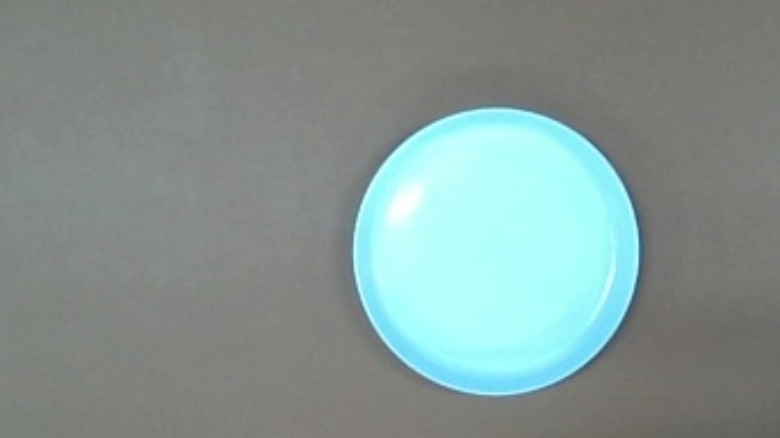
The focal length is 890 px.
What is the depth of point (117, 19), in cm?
57.3
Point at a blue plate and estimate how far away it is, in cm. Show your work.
Pixel: (496, 242)
Endpoints: (354, 252), (637, 252)
Span in pixels = 637 - 354 = 283 px
Physical span ≈ 18.5 cm
Depth = focal length * physical span / span in pixels = 890 * 18.5 / 283 = 58.2 cm
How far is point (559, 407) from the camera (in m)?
0.605
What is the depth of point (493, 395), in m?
0.603
